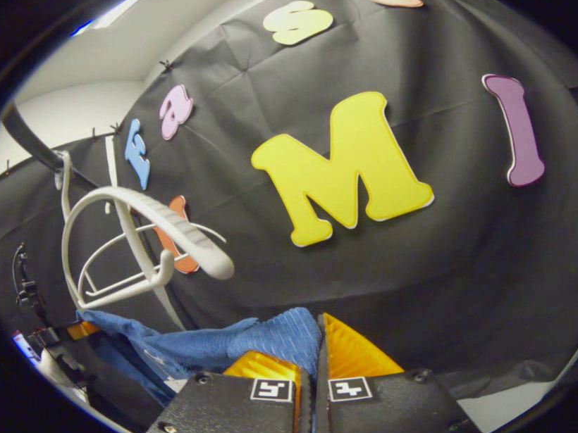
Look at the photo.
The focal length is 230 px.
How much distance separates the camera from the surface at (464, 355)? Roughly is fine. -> Roughly 401 mm
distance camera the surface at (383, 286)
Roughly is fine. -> Roughly 464 mm
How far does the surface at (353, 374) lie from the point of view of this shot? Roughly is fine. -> Roughly 68 mm
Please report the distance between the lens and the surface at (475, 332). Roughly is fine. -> Roughly 373 mm
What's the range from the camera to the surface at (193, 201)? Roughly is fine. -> Roughly 696 mm
